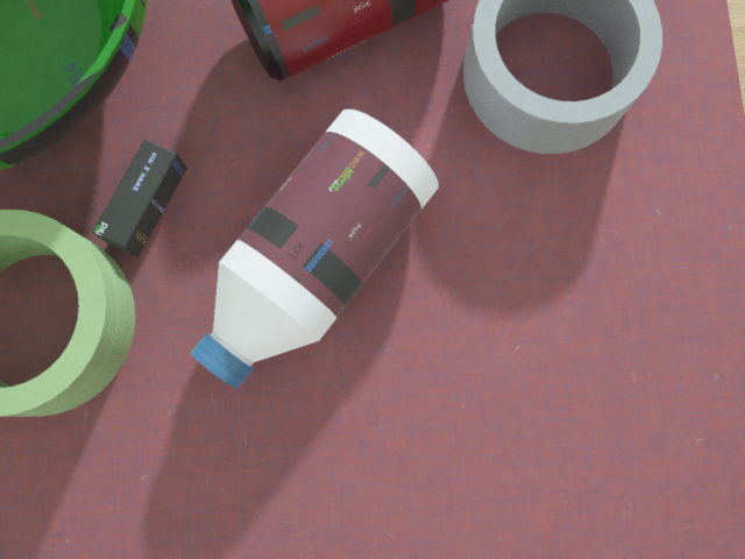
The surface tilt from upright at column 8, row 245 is 0°.
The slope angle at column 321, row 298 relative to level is 47°.
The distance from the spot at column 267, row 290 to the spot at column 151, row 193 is 0.098 m.
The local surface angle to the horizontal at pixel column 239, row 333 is 34°.
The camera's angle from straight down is 10°.
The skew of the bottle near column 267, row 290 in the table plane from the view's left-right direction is 52°.
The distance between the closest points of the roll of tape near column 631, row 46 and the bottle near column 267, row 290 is 0.055 m.
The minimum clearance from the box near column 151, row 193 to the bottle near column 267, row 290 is 0.052 m.
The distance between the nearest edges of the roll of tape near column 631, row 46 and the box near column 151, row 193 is 0.166 m.
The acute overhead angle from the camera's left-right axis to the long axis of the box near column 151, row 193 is 64°.
